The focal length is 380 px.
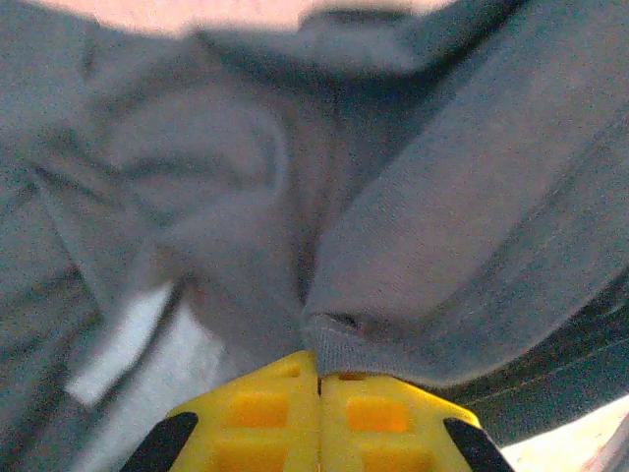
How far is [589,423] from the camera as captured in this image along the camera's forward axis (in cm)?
21.7

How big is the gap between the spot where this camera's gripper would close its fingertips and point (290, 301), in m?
0.064

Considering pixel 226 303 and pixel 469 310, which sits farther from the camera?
pixel 226 303

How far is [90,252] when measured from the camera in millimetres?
191

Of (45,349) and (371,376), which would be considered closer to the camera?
(371,376)

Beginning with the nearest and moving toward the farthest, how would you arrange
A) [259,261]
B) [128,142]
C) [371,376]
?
[371,376], [259,261], [128,142]

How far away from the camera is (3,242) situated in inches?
7.11

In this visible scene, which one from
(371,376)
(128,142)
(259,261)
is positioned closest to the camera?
(371,376)

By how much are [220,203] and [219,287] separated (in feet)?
0.119

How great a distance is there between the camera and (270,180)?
0.165 m

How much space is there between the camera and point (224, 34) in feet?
0.538

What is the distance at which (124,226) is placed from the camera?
7.70 inches

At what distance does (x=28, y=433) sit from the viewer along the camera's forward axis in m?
0.169

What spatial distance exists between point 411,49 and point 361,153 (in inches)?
1.71

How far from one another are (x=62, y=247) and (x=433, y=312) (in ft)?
0.594

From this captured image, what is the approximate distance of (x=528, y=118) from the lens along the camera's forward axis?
0.081m

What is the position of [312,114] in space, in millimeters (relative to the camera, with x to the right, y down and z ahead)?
(-1, -53, 168)

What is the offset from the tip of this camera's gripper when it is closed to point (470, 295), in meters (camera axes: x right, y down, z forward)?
(0.037, -0.020, 0.000)

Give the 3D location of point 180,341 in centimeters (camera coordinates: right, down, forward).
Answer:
(-5.8, 4.6, 16.4)

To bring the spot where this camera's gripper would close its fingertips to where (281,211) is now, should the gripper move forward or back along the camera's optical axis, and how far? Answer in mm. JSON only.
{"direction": "forward", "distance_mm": 67}

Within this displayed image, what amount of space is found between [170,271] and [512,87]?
0.140 meters

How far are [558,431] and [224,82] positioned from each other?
0.842 feet

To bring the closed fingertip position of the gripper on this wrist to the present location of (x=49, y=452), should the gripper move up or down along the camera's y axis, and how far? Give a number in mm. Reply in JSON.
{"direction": "down", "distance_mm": 62}

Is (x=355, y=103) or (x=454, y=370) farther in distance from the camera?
(x=355, y=103)

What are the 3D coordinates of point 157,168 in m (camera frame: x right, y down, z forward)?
(-0.075, -0.032, 0.183)

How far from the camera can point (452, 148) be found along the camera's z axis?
8.6 cm

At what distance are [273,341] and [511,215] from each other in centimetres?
11.0
